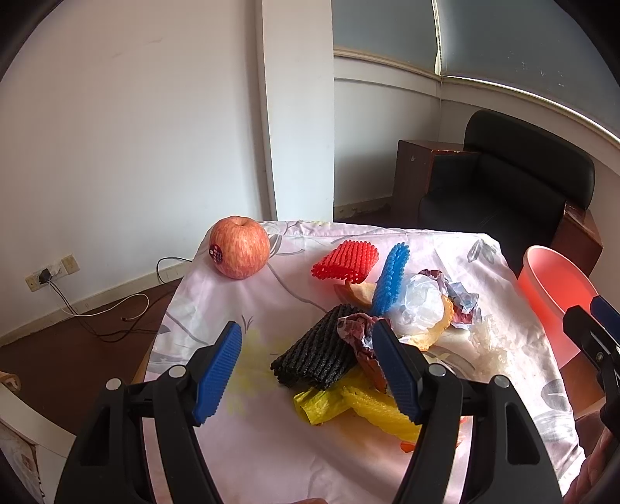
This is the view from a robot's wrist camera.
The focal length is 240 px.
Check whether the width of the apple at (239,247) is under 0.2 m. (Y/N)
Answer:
Y
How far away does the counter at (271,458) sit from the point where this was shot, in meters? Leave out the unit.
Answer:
0.142
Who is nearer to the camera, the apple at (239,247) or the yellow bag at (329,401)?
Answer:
yellow bag
